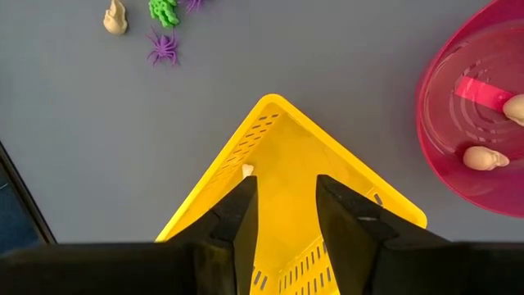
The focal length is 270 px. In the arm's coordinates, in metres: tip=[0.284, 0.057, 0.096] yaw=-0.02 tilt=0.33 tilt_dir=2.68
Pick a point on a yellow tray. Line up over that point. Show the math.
Yellow tray: pixel (279, 142)
Going straight down, the gripper lands at: (313, 143)
Offset right in the picture ≈ -0.025 m
Offset up in the picture ≈ -0.001 m
Picture right, in the arm's axes = (cos(yaw), sin(yaw)) = (cos(-0.02), sin(-0.02)) = (1.000, -0.020)
Picture up, in the arm's axes = (-sin(yaw), cos(yaw)) = (0.020, 1.000)
Move = offset right · picture right + offset up · picture up = -0.025 · (1.000, -0.020) + (-0.001) · (0.020, 1.000) = (-0.025, -0.001) m
New position = tip + move = (0.284, 0.057) + (-0.025, -0.001) = (0.259, 0.056) m
Length of the move = √((-0.025)² + (-0.001)²) = 0.025 m
Lined up before moving (within 0.02 m)? 0.025 ≥ 0.02, so no
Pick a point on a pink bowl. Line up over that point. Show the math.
Pink bowl: pixel (472, 78)
Going straight down, the gripper lands at: (313, 143)
Offset right in the picture ≈ 0.096 m
Offset up in the picture ≈ 0.048 m
Picture right, in the arm's axes = (cos(yaw), sin(yaw)) = (cos(-0.02), sin(-0.02)) = (1.000, -0.020)
Picture up, in the arm's axes = (-sin(yaw), cos(yaw)) = (0.020, 1.000)
Move = offset right · picture right + offset up · picture up = 0.096 · (1.000, -0.020) + 0.048 · (0.020, 1.000) = (0.097, 0.046) m
New position = tip + move = (0.284, 0.057) + (0.097, 0.046) = (0.381, 0.103) m
Length of the move = √(0.097² + 0.046²) = 0.107 m
Lined up before moving (within 0.02 m)? 0.107 ≥ 0.02, so no
